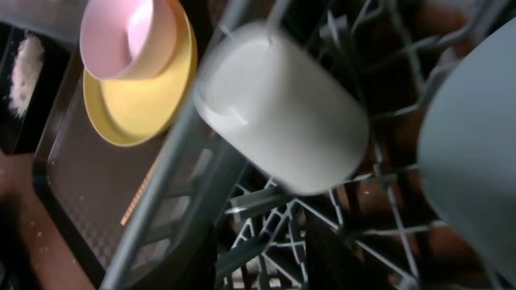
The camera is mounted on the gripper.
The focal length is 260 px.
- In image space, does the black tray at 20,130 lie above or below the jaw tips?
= above
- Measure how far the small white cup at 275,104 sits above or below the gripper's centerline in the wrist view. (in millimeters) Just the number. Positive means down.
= -38
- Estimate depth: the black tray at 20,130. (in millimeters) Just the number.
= 379
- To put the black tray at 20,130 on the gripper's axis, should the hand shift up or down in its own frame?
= down
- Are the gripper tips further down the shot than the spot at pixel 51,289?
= no
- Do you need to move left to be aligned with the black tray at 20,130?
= yes
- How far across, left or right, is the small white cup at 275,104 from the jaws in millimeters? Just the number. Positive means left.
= -9
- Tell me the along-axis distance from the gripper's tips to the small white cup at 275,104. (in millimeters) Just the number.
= 42
